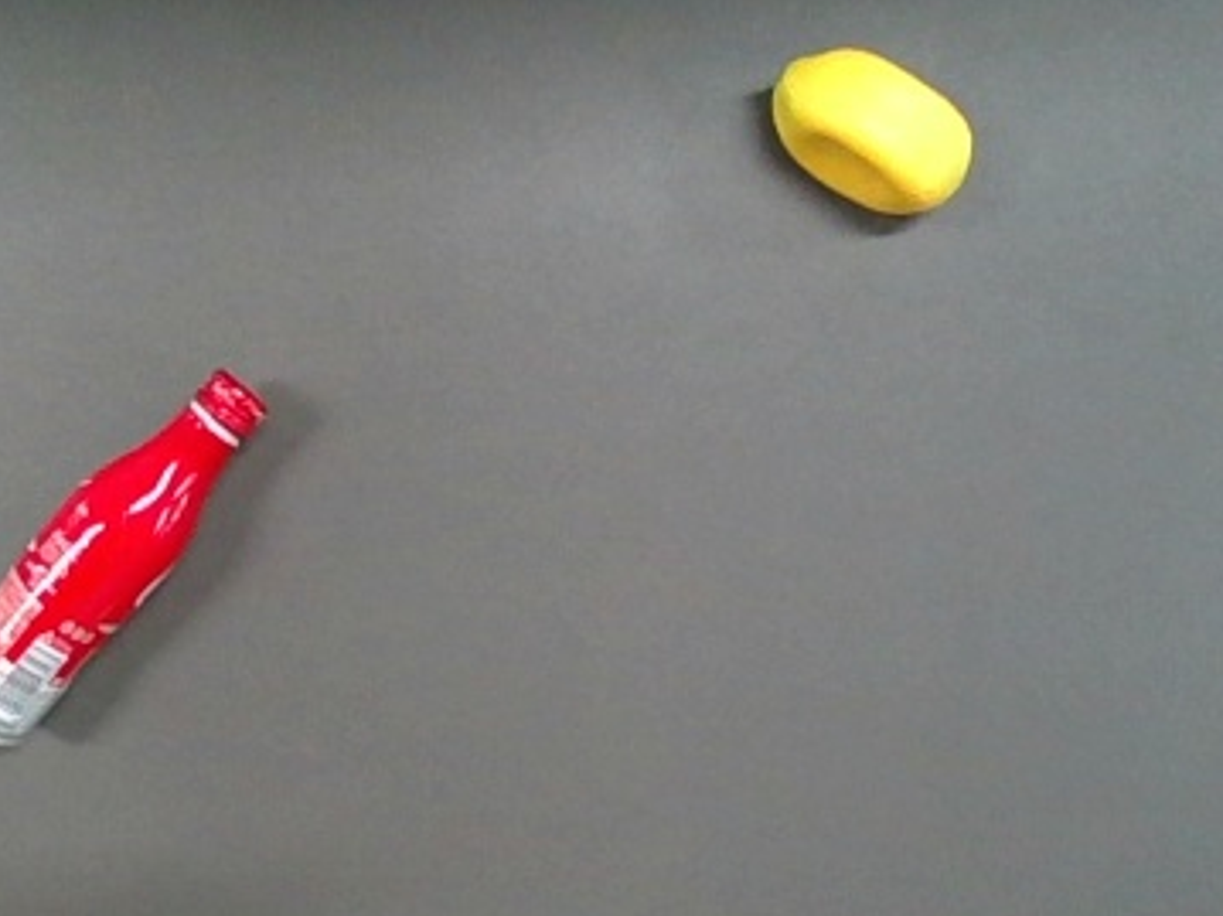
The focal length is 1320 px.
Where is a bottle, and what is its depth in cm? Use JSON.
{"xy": [124, 526], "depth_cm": 53.8}
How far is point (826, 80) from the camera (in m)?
0.53
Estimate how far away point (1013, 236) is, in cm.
56.8
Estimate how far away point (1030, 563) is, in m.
0.59
